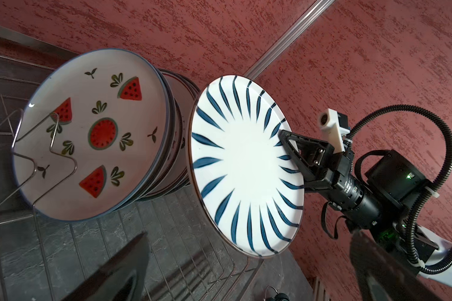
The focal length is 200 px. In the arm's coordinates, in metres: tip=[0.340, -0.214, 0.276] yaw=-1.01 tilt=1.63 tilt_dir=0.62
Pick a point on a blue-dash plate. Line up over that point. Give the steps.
Blue-dash plate: at (246, 179)
Going straight down, the gripper lands: below the image
Gap right in the image ≈ 0.043 m
Gap up in the image ≈ 0.132 m
Image right, in the arm's axes = (cos(yaw), sin(yaw)) = (cos(-1.01), sin(-1.01)) = (0.532, -0.847)
Image up, in the arm's axes = (-sin(yaw), cos(yaw)) = (0.847, 0.532)
Move = gap right × image right + gap up × image up = 0.043 × (0.532, -0.847) + 0.132 × (0.847, 0.532) = (0.135, 0.034) m
New position = tip + move = (0.340, -0.214) + (0.135, 0.034) = (0.475, -0.180) m
Length of the move = √(0.135² + 0.034²) = 0.139 m
Lined up to begin with (within 0.02 m)? 0.139 ≥ 0.02, so no
